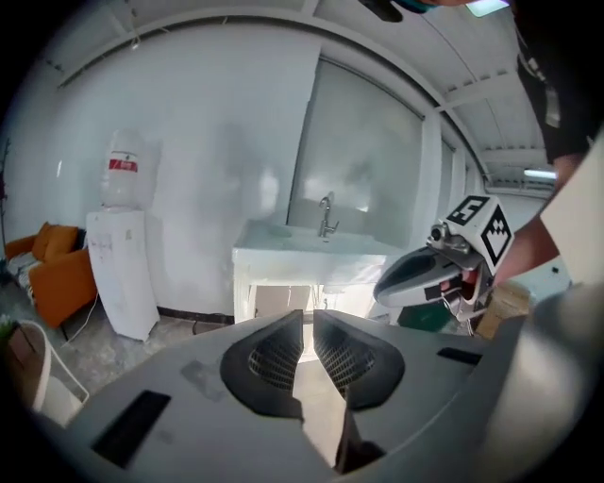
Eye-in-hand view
[request] Report the depth value at point x=198, y=149. Report lengths in inches.
[reply] Approx. 26.5 inches
[request] Depth to point x=343, y=180, please. Report lengths in inches.
[reply] Approx. 44.7 inches
[request] What distance separates point x=330, y=274 from point x=415, y=247 (inches)?
[reply] Approx. 62.3 inches
[request] Determine whether point x=330, y=274 is located at a distance greater than 10 inches from the camera. Reply YES or NO.
[reply] YES
[request] point x=415, y=174 or point x=362, y=130 nearer to camera
[reply] Point x=362, y=130
[request] Answer this for the image: point x=325, y=132 closer to the camera than point x=415, y=247? Reply YES or NO.
[reply] YES
[request] What is the distance between point x=362, y=130 and point x=415, y=174, measured point to point (inches)?
[reply] Approx. 34.8 inches
